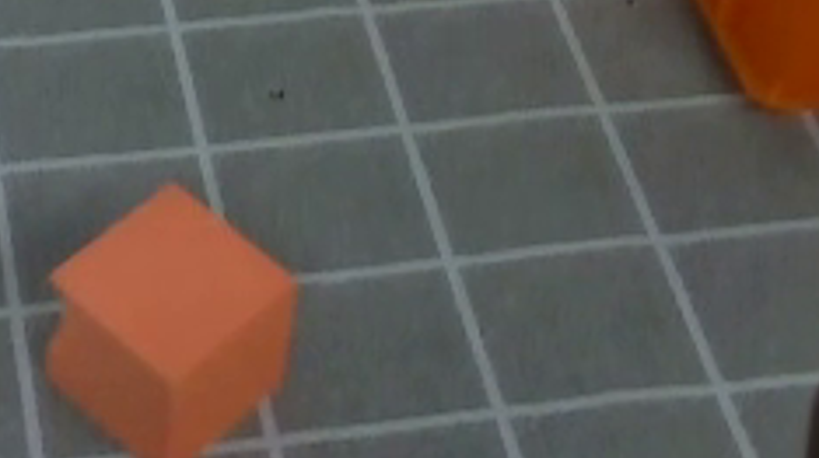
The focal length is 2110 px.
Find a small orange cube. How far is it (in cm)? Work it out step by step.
Location: (169, 347)
Endpoints: (86, 410), (249, 246)
Size in the image = sqrt((249 - 86)^2 + (410 - 246)^2) = 231 px
Actual size: about 5.0 cm
Distance from the camera = focal length * actual size / size in the image = 2110 * 5.0 / 231 = 45.7 cm
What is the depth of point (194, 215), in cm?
44.5
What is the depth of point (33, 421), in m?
0.450
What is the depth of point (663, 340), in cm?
47.2
